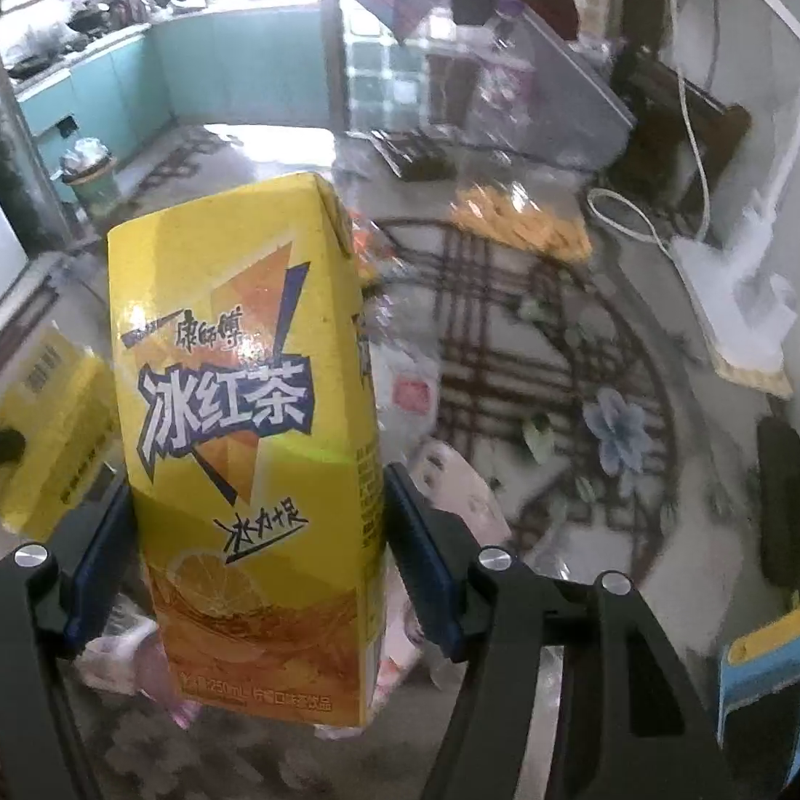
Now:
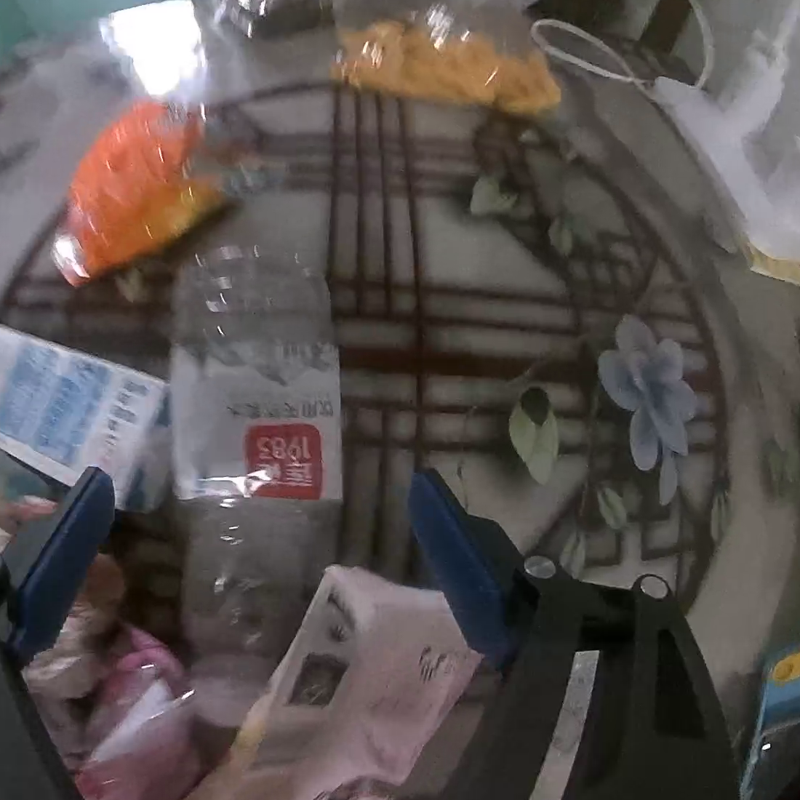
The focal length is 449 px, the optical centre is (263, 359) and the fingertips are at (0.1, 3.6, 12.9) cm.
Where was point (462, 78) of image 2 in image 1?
[527, 234]
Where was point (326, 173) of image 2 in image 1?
[435, 279]
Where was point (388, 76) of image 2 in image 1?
[482, 224]
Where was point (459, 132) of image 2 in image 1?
[520, 268]
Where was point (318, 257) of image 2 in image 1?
[426, 325]
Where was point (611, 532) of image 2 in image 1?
[584, 504]
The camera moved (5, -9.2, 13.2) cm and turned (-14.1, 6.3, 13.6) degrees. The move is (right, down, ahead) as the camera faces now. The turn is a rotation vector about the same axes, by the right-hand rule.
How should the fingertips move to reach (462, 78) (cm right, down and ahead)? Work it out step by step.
Match in image 1: (527, 234)
Lens distortion: too large to triangulate
Depth ≈ 22.4 cm
Right of the camera ≈ 12.7 cm
Down from the camera ≈ -17.9 cm
From the fingertips = (right, down, depth) − fingertips = (12.7, -17.9, 22.4) − (0.1, 3.6, 12.9) = (12.6, -21.5, 9.5) cm
Between the fingers? no
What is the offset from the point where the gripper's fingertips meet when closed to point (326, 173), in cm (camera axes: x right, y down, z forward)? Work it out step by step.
Match in image 1: (435, 279)
Lens distortion: small
With the camera's turn undone = (435, 279) rotated by (14.1, -6.3, -13.6) degrees = (355, 127)
Shift in y = 127 − 173 = -46 px
Pixels from centre = 127 − 359 = -232 px
Depth = (focal length × move down − pixels from centre × move ahead) ÷ shift = (449 × (-9.2) − (-232) × 13.2) ÷ (-46) = (-4130.8 − (-3062.4)) ÷ (-46) = -1068.4 ÷ (-46) = 23.2 cm
Right of the camera ≈ 3.5 cm
Down from the camera ≈ -10.4 cm
From the fingertips = (right, down, depth) − fingertips = (3.5, -10.4, 23.2) − (0.1, 3.6, 12.9) = (3.4, -14.0, 10.3) cm
Between the fingers? no
